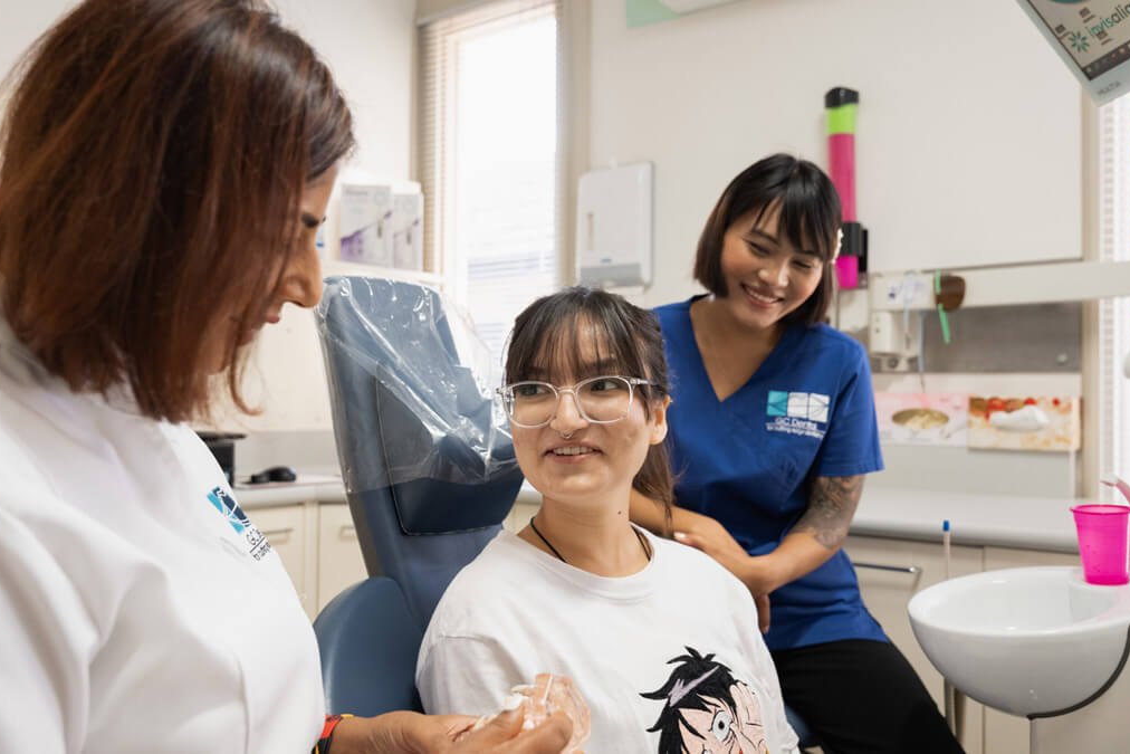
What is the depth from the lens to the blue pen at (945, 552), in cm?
169.2
